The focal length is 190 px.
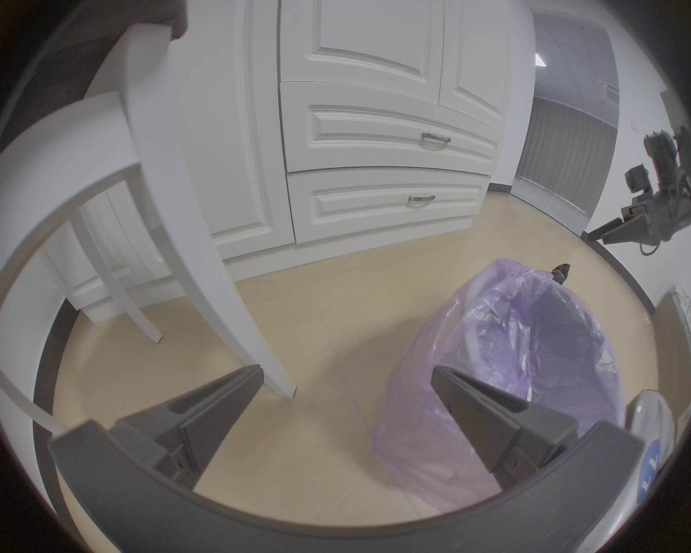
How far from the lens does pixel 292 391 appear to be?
272mm

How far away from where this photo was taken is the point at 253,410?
0.257 meters

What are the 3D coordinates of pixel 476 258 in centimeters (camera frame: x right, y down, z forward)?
(48.3, -6.8, 59.7)

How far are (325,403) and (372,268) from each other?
37.1 centimetres

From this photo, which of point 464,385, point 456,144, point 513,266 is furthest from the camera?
point 456,144

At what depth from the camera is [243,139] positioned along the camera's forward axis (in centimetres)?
27.6

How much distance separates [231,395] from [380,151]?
0.501m

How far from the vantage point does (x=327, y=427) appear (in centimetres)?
24.8

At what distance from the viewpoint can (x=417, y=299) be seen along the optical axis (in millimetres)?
455

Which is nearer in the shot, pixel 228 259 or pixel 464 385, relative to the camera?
pixel 464 385

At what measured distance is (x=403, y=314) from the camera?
1.376ft

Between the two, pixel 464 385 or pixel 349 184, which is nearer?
pixel 464 385

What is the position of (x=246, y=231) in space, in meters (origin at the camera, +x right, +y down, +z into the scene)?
(-0.233, -0.107, 0.403)

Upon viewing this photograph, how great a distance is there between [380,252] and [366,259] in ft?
0.196

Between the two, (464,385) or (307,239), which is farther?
(307,239)

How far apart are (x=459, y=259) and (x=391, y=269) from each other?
272 mm

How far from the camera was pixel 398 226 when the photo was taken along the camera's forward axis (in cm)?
59.3

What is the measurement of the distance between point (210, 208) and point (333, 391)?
17.25 inches

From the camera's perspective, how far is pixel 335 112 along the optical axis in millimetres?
304

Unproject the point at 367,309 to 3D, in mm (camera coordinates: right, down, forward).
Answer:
(52, 76, 431)

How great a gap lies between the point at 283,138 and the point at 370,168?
21.6 cm

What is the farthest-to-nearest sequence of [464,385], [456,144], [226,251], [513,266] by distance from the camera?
[456,144] → [226,251] → [513,266] → [464,385]

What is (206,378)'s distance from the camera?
28.6 cm
